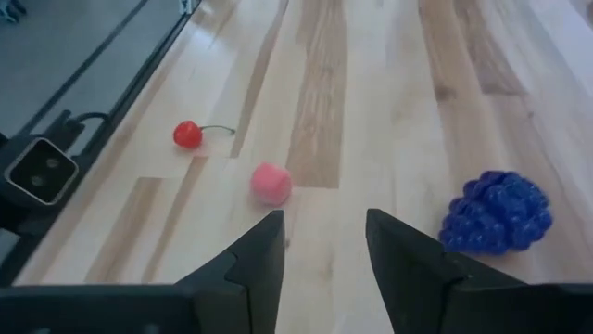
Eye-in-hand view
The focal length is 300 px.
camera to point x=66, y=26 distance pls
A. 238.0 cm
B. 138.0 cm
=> A. 238.0 cm
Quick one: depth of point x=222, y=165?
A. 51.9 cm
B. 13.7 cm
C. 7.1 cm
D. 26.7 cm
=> D. 26.7 cm
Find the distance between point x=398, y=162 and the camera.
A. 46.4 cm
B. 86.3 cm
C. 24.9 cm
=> C. 24.9 cm
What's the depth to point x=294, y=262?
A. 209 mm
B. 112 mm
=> A. 209 mm
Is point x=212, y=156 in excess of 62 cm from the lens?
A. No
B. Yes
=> A. No
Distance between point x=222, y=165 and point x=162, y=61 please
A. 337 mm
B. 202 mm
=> B. 202 mm
